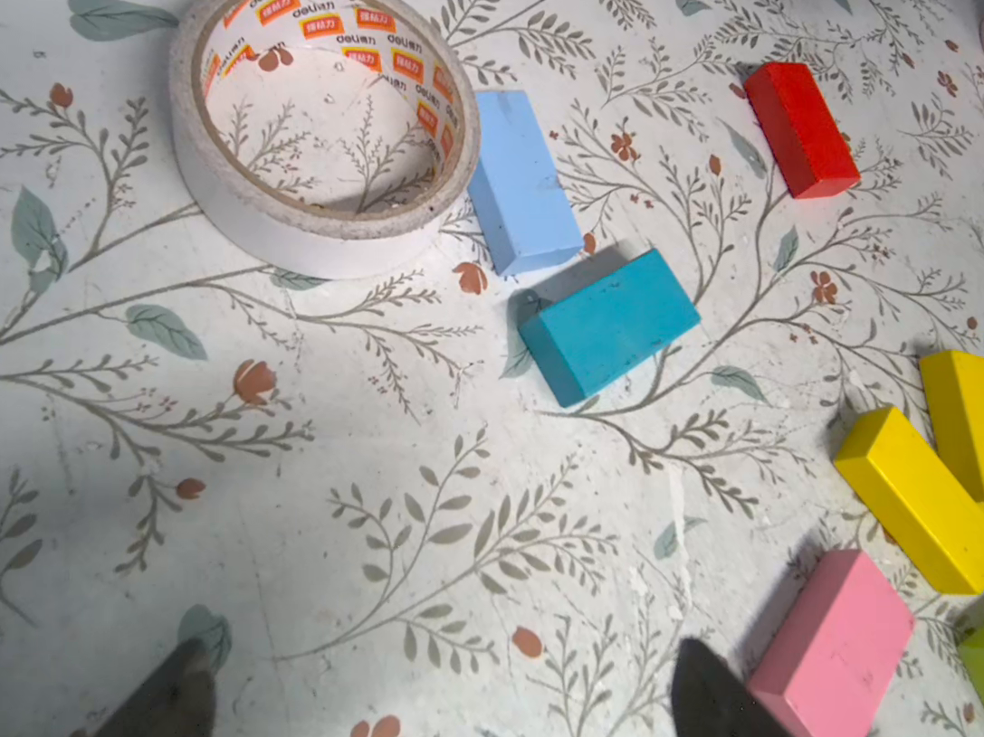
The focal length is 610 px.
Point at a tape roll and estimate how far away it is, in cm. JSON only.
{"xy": [324, 124], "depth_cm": 20.6}
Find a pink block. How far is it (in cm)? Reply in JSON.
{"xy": [835, 652], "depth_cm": 18.7}
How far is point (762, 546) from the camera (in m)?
0.210
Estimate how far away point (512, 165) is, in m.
0.208
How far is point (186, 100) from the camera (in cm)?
16.3
